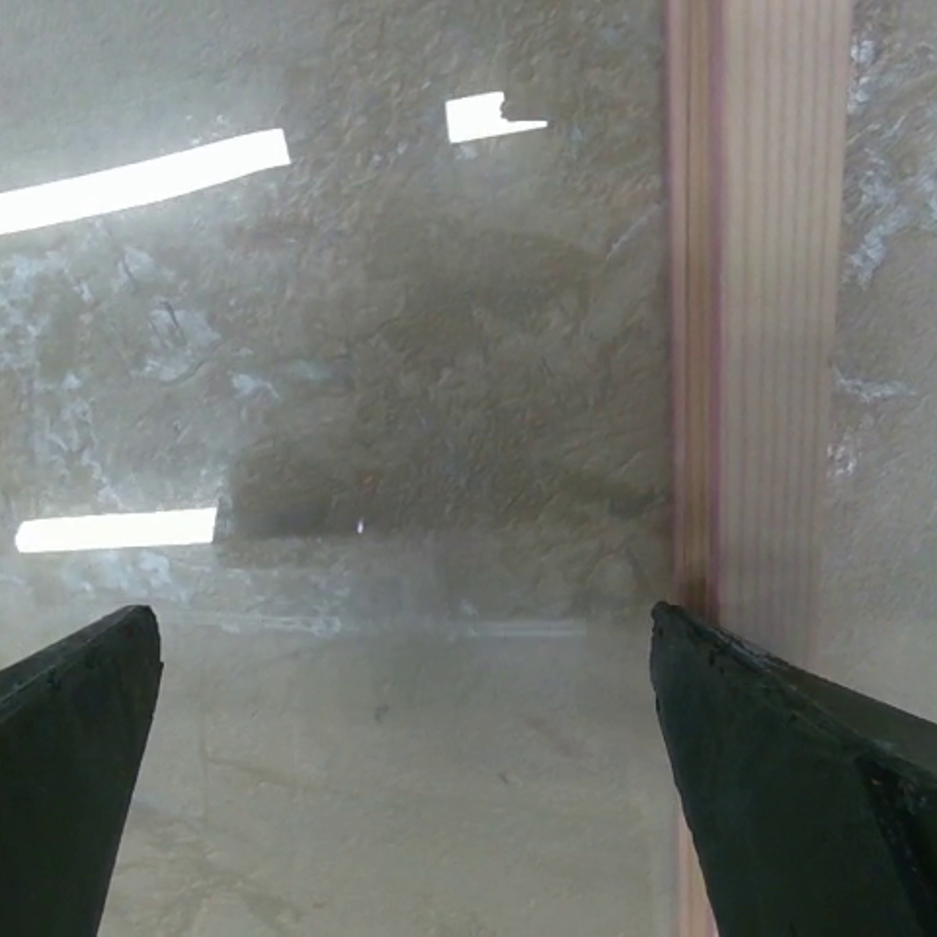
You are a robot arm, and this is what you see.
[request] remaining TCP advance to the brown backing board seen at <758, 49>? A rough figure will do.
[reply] 4 centimeters more.
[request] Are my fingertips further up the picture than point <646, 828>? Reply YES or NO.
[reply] YES.
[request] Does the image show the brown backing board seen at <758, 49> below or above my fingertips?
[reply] In the image, the brown backing board seen at <758, 49> is above the fingertips.
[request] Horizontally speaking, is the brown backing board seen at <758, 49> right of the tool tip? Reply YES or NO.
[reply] YES
